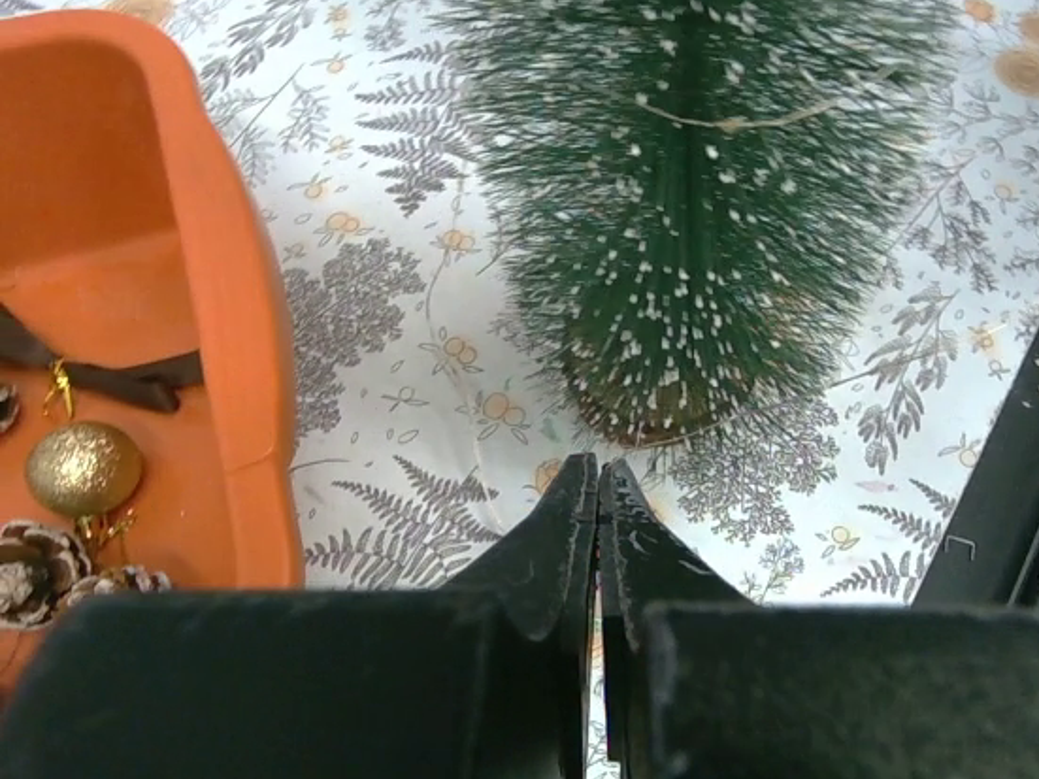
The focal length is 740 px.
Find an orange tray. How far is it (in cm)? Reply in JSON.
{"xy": [136, 253], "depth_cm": 35.2}
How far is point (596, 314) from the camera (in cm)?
22.2
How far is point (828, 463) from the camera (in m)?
0.330
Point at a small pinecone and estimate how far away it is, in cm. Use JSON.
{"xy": [44, 561], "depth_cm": 26.6}
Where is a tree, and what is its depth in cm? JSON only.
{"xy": [692, 106], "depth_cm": 16.6}
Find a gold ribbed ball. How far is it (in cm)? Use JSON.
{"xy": [85, 466], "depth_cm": 27.9}
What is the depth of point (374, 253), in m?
0.367
